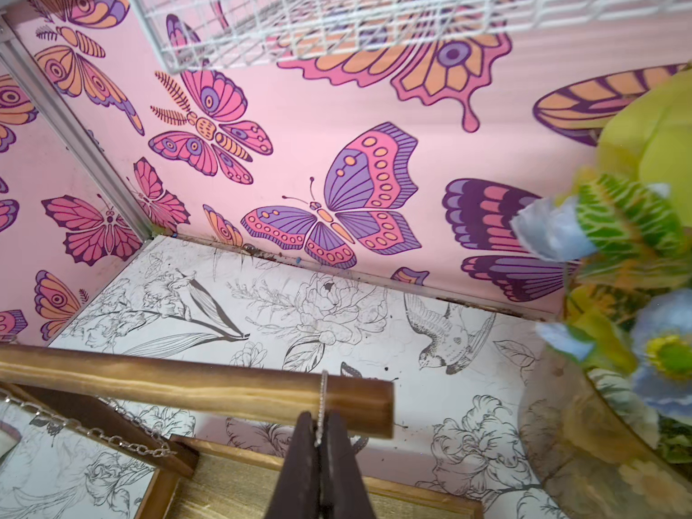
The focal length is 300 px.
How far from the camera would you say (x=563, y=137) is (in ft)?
0.906

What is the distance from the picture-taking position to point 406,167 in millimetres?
345

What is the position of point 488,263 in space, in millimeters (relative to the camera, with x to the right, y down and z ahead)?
(173, 4, 392)

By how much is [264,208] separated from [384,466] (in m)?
0.359

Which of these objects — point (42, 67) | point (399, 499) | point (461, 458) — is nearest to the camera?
point (399, 499)

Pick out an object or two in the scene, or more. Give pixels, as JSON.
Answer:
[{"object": "thin silver necklace", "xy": [322, 394]}, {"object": "heavier silver chain", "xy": [47, 415]}]

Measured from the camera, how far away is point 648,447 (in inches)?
6.36

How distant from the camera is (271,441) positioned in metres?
0.332

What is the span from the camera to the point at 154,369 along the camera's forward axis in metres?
0.122

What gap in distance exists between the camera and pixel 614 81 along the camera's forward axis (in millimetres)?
242

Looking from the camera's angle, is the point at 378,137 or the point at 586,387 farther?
the point at 378,137

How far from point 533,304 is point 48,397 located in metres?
0.483

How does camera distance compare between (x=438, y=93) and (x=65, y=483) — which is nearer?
(x=438, y=93)

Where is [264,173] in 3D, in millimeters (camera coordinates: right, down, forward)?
(-118, -116, 427)

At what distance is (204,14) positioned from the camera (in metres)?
0.304

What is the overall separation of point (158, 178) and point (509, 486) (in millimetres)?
639

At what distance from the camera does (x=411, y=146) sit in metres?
0.327

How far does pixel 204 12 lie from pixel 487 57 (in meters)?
0.280
